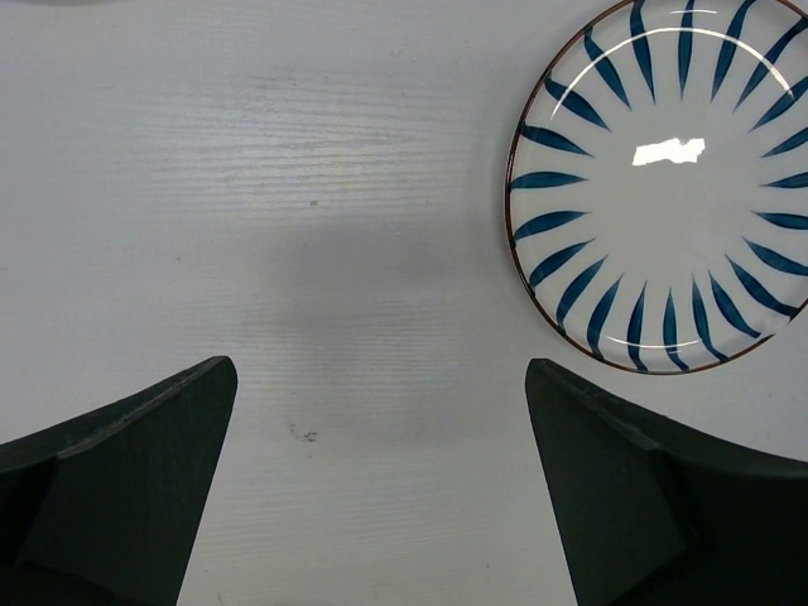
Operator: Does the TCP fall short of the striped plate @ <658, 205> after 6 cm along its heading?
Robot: Yep.
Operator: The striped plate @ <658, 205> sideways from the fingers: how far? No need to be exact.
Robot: 6 in to the right.
